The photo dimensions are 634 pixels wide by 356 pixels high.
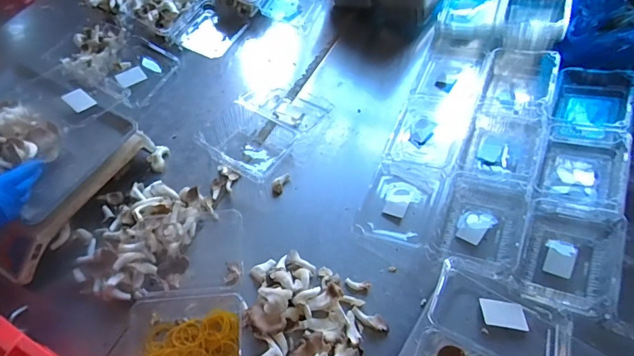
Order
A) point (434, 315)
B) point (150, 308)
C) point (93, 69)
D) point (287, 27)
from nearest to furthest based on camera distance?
point (434, 315) → point (150, 308) → point (93, 69) → point (287, 27)

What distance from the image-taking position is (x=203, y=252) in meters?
0.734

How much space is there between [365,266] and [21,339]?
0.524 metres

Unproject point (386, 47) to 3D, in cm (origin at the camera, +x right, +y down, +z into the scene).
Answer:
(17.7, -33.7, 111.8)

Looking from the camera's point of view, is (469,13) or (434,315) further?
(469,13)

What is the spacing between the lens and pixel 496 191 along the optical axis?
77.1 cm

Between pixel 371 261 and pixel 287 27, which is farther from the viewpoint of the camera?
pixel 287 27

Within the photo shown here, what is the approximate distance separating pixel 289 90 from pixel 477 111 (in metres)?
0.400

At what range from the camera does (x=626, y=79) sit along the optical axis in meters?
0.855

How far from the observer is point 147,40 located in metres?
1.016

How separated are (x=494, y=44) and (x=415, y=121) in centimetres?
27.3

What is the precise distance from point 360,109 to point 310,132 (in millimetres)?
123

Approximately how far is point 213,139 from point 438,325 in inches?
22.60

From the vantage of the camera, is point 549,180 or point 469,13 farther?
point 469,13

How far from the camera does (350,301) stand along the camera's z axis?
2.213 ft

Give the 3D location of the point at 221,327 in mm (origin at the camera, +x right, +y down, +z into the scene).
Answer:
(-151, 236, 646)

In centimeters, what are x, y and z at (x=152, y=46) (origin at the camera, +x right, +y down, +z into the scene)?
(-39.8, -31.6, 101.3)

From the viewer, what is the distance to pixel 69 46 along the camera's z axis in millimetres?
980

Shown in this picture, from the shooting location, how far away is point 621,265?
0.681 m

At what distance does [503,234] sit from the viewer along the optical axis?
0.736 meters

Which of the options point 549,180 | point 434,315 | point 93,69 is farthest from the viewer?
point 93,69

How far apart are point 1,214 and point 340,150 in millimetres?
585

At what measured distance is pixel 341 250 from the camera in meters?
0.738
